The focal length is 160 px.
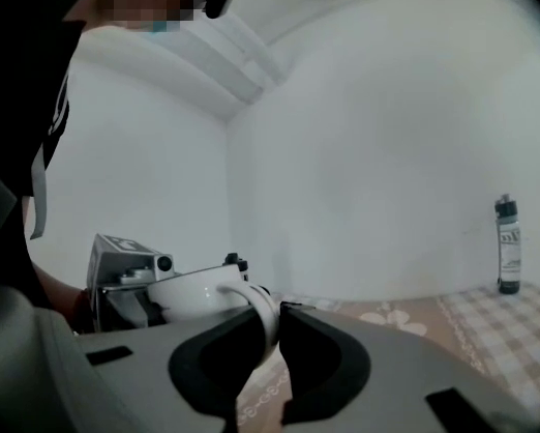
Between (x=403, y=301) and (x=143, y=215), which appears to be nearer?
(x=403, y=301)

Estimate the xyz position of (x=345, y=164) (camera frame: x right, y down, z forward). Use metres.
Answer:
(0.277, -0.196, 0.533)

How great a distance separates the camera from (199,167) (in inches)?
30.74

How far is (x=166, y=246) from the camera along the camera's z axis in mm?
576

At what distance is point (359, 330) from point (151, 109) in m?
1.019

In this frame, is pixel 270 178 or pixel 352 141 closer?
pixel 352 141

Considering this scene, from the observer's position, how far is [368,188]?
480 millimetres

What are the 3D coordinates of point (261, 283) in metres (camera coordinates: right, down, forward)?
(-0.043, 0.320, 0.707)

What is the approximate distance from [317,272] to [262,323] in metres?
0.521

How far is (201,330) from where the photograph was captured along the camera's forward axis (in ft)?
0.200

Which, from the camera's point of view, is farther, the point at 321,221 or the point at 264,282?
the point at 264,282

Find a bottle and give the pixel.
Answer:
(507, 246)

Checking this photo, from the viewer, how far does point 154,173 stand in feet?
1.925

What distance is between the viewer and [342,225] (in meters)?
0.522

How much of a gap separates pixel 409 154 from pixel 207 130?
1020 mm

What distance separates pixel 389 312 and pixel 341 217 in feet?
1.117

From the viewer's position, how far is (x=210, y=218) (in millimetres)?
785

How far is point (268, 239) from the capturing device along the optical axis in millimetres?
705
